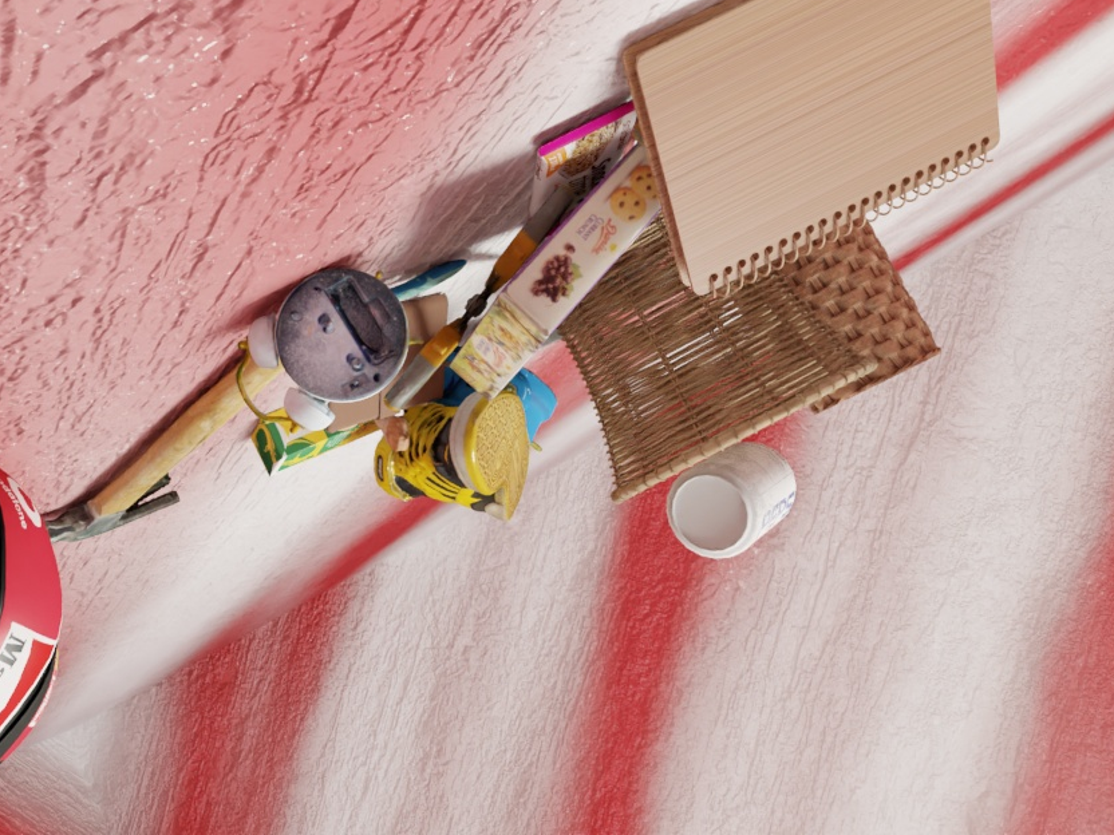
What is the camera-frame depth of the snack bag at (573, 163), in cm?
81.3
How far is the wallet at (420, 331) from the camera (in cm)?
91.9
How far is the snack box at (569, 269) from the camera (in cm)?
79.7
